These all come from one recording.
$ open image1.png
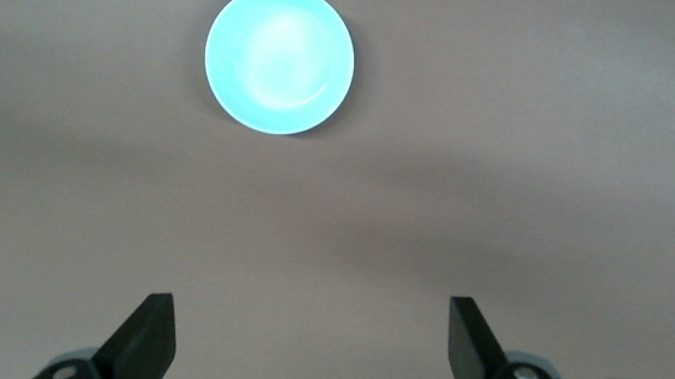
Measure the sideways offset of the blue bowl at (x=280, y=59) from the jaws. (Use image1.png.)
45 mm left, approximately.
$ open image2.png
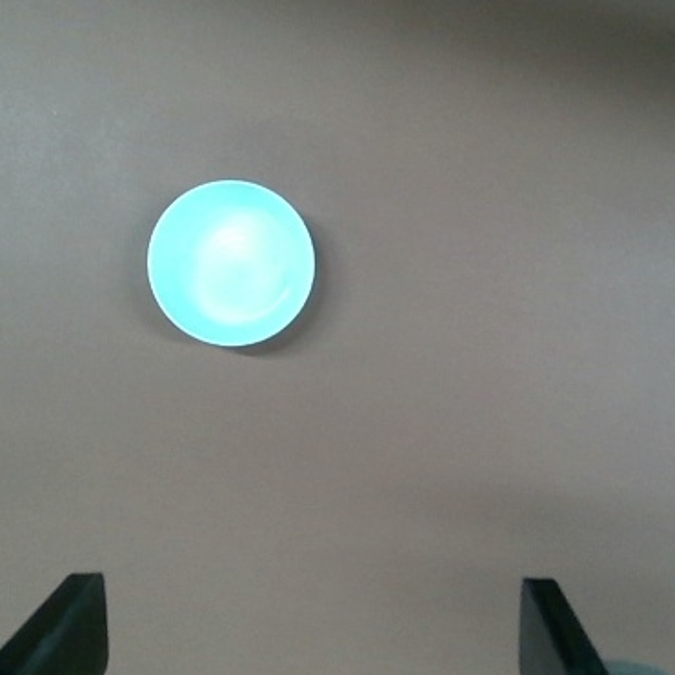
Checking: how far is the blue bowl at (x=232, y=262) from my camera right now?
Roughly 541 mm from the viewpoint.
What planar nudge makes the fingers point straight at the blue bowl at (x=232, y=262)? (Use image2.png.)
It needs 89 mm left and 73 mm up.
